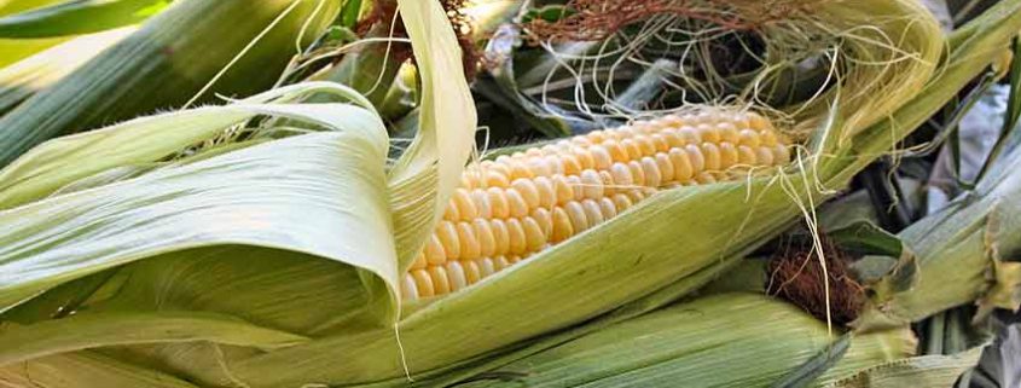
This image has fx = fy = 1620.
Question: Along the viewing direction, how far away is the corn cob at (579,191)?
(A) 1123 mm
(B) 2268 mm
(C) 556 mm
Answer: C

